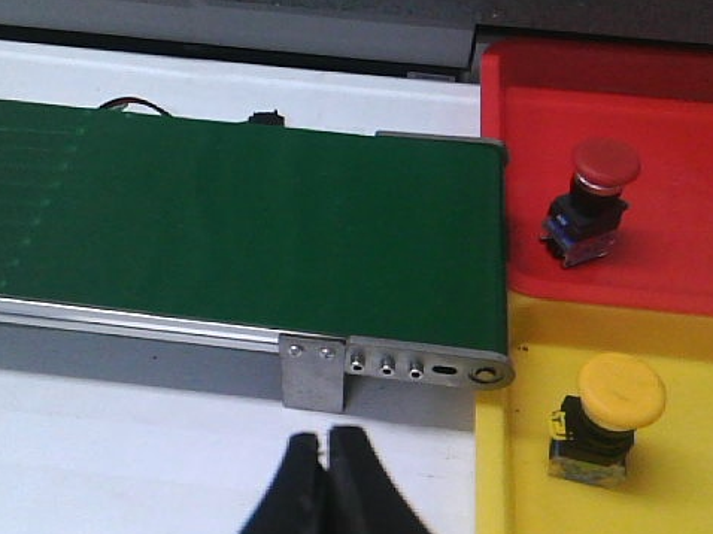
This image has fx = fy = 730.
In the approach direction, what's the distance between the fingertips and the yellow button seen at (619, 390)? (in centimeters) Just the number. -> 19.4
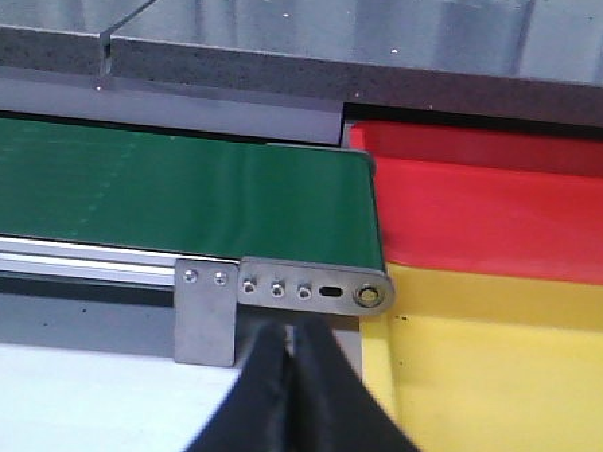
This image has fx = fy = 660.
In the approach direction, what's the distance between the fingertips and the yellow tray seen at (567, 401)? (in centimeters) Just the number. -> 20.1
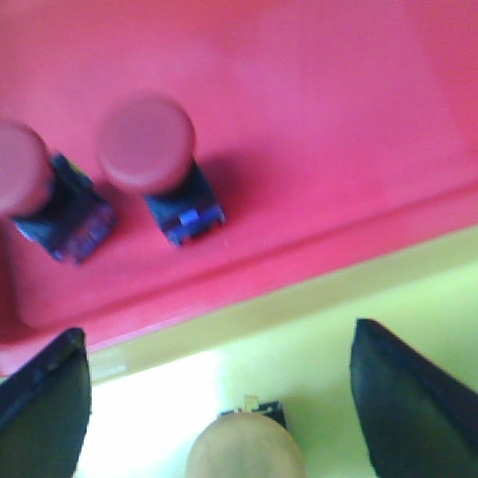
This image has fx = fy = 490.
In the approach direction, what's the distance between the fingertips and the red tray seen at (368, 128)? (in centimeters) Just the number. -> 16.1
